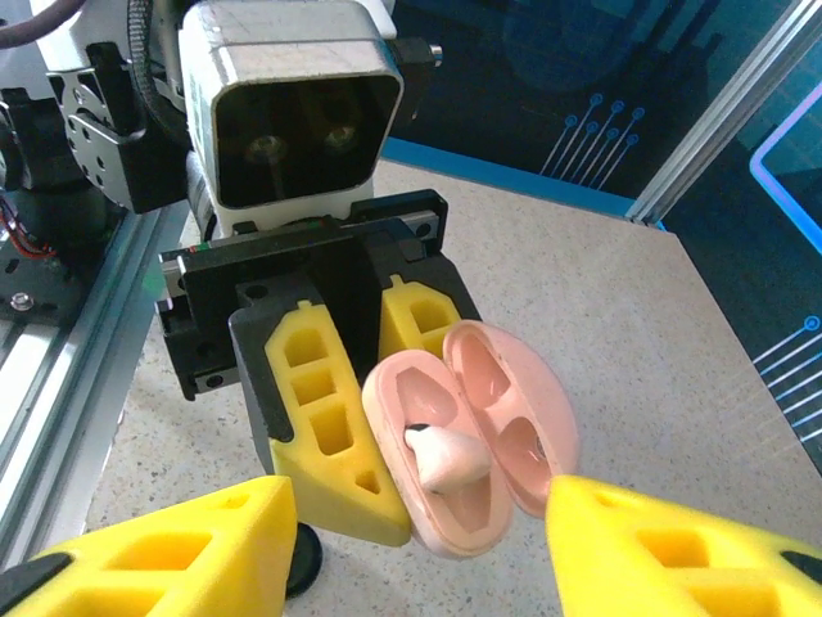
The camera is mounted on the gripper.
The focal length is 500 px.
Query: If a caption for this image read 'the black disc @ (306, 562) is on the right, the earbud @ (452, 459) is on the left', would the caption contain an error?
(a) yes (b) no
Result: a
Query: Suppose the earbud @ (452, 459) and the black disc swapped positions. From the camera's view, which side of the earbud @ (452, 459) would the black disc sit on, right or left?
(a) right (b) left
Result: a
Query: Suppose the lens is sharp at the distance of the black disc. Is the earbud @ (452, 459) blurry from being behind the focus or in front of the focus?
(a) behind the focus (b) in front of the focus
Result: b
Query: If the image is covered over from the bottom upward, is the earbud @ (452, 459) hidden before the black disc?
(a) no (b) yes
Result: a
